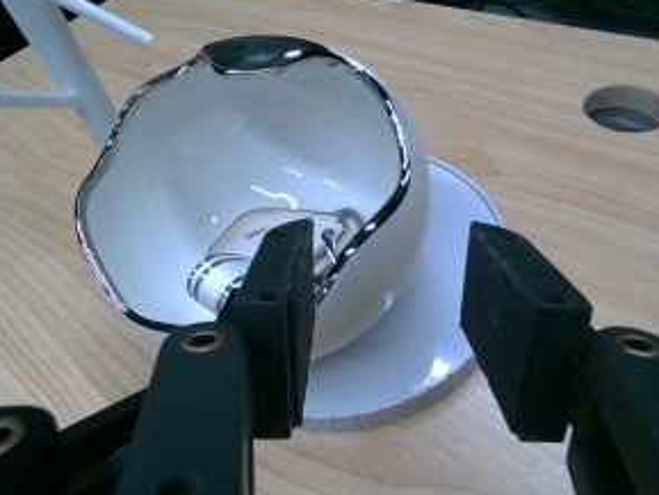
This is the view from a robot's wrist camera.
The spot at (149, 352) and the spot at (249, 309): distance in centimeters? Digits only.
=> 19.5
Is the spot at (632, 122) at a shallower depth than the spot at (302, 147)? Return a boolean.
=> False
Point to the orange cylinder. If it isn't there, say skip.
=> skip
